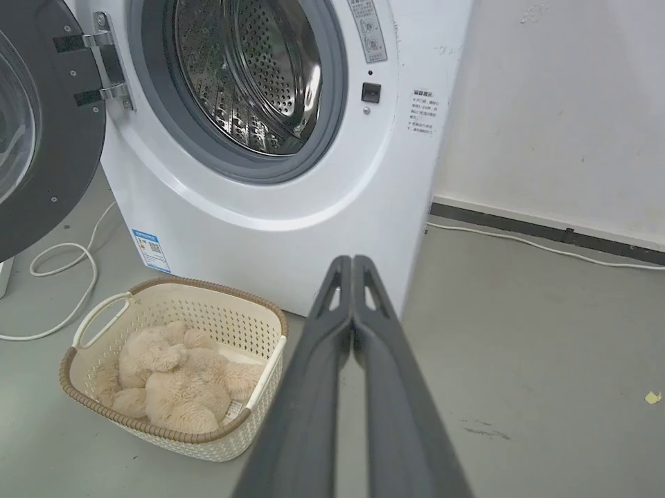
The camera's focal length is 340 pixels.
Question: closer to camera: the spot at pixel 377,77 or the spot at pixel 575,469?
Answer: spot at pixel 377,77

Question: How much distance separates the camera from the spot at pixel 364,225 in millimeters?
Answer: 507

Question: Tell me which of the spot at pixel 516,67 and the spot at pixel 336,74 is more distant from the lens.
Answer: spot at pixel 516,67

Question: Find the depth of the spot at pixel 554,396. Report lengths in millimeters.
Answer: 615

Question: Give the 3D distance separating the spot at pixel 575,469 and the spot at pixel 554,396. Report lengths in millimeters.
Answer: 127

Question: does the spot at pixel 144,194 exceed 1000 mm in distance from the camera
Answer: No

